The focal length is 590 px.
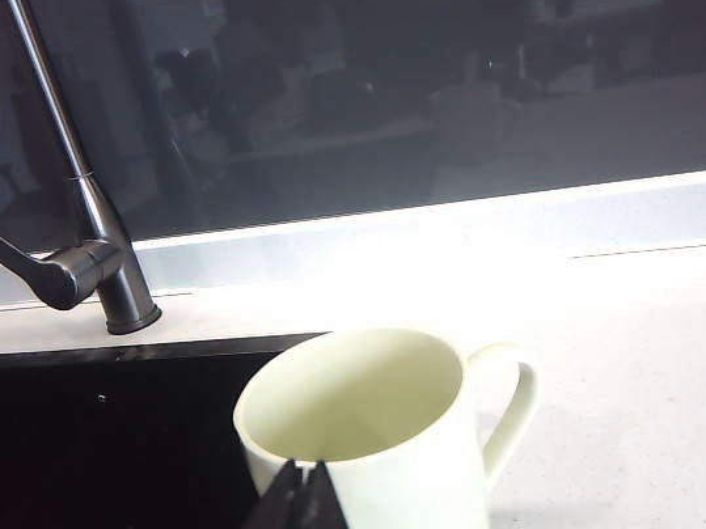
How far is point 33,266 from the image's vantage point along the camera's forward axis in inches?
18.71

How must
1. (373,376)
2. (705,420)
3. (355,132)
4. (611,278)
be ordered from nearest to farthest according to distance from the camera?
(373,376), (705,420), (611,278), (355,132)

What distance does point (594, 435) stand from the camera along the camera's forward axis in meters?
0.303

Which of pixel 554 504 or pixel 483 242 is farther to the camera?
pixel 483 242

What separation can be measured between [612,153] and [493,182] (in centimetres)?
9.6

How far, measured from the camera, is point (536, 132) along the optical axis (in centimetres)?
48.3

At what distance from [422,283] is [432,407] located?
273 millimetres

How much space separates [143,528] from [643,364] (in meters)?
0.296

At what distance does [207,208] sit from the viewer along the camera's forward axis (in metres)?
0.579

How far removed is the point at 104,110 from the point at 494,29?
0.358 meters

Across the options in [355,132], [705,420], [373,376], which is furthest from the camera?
[355,132]

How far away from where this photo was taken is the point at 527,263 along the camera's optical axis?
50.1cm

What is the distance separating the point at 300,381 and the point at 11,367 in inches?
14.12

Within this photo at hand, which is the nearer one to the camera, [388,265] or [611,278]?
[611,278]

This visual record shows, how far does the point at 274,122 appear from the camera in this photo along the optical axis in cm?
52.9

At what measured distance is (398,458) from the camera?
0.614 ft

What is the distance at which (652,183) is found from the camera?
1.523ft

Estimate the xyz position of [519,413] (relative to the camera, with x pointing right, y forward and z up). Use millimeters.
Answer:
(71, 256, -64)

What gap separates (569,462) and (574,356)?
3.68 inches

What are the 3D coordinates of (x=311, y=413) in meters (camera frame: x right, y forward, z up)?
(-0.018, 0.257, -0.064)

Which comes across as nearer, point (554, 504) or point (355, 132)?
point (554, 504)

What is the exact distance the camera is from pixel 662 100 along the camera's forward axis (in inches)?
17.85

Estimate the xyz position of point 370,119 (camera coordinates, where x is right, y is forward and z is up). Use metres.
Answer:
(0.015, 0.510, 0.124)
